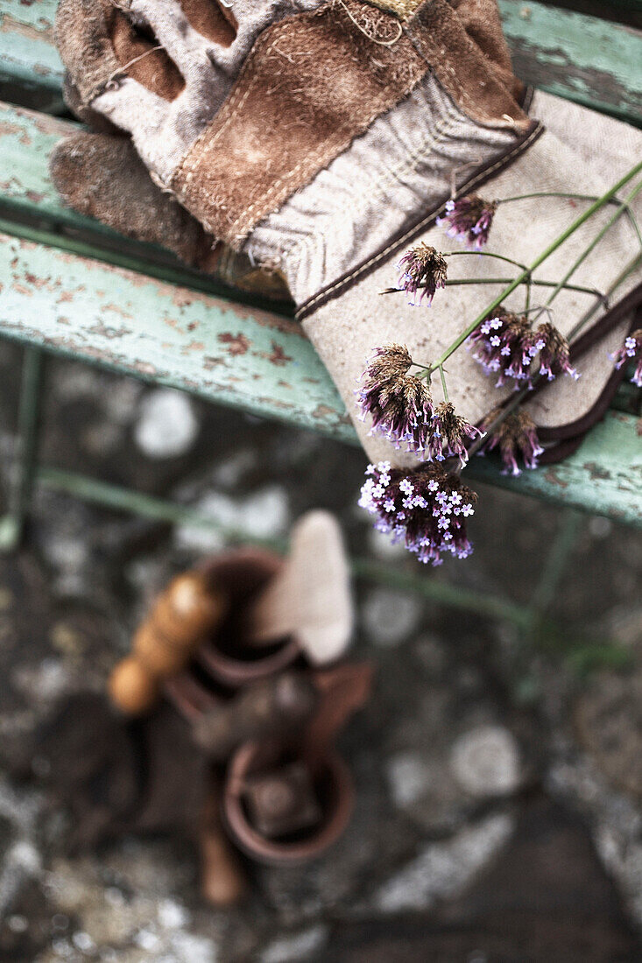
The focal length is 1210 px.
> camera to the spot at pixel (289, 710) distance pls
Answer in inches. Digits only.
24.1
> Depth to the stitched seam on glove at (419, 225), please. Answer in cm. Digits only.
48.8
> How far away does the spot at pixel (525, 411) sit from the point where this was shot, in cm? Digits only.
48.6
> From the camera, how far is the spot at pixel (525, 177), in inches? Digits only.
19.6
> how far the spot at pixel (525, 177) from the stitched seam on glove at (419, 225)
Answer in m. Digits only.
0.050
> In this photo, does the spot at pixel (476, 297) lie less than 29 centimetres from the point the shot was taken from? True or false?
false
